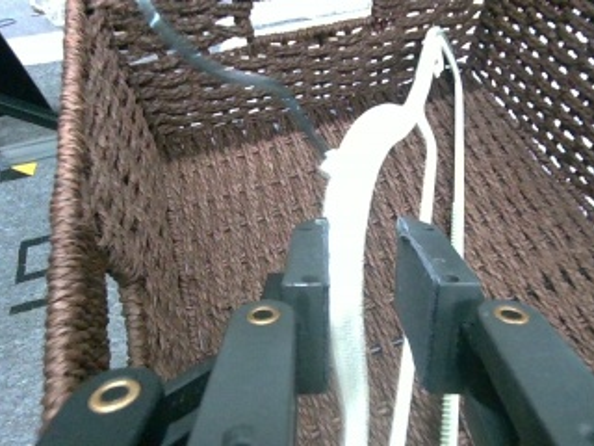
Tell me if the surface at (56, 231) is farther away than the surface at (589, 132).
no

What is the depth value of the surface at (552, 186)? No need to be exact.
25 centimeters

Which is nearer in depth, the surface at (132, 275) or the surface at (227, 73)?
the surface at (132, 275)

The surface at (474, 194): less than 58 centimeters from camera?
yes

What distance separates the surface at (550, 196) from the camera? No need to be exact.
25 centimeters

